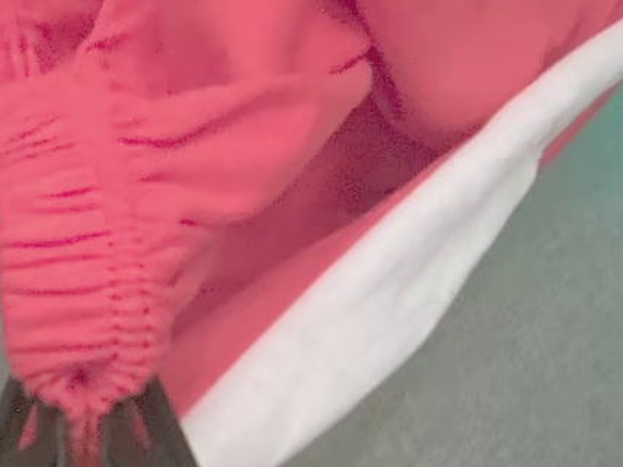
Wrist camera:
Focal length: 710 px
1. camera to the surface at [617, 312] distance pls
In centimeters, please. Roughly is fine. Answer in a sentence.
In this image, the depth of the surface at [617, 312] is roughly 28 centimeters.
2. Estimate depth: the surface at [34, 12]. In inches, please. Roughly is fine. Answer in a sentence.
The camera sees the surface at [34, 12] at a depth of 5 inches.
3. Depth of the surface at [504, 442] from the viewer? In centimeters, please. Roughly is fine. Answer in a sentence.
The camera is separated from the surface at [504, 442] by 24 centimeters.
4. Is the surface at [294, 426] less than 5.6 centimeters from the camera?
Nope
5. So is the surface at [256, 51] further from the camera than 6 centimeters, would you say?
Yep
